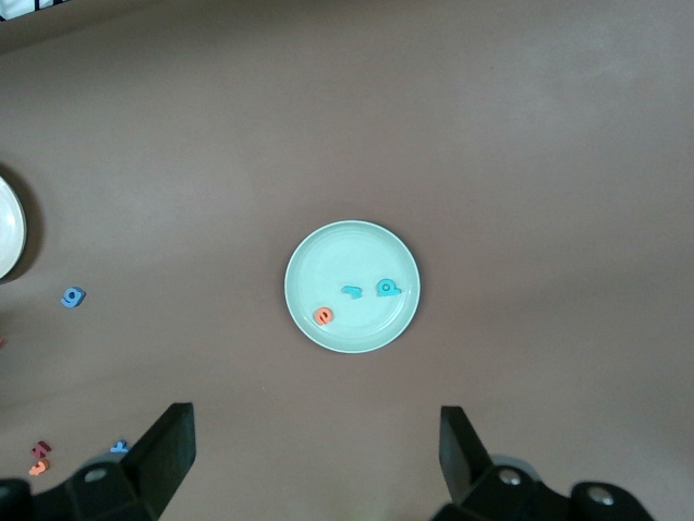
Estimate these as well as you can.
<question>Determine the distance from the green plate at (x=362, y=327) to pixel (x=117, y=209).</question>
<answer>Estimated: 41.5 cm.</answer>
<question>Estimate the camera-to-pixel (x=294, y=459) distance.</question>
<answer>About 68.8 cm from the camera.</answer>
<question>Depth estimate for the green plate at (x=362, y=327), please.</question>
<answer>Approximately 64.9 cm.</answer>
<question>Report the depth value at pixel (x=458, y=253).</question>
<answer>63.0 cm or so.</answer>
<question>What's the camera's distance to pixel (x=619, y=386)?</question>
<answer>The depth is 64.9 cm.</answer>
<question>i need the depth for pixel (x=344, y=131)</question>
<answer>Roughly 61.0 cm.</answer>
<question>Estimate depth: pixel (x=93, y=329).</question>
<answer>I'd say 66.9 cm.</answer>
